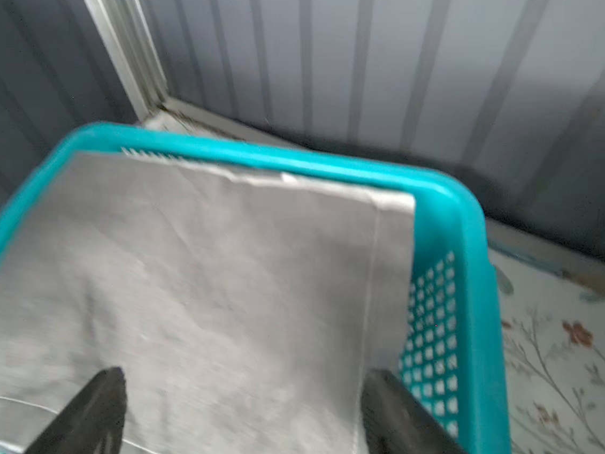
The Euclidean distance from the gripper fingertips to the grey cloth at (x=225, y=281) is 14.6 centimetres.
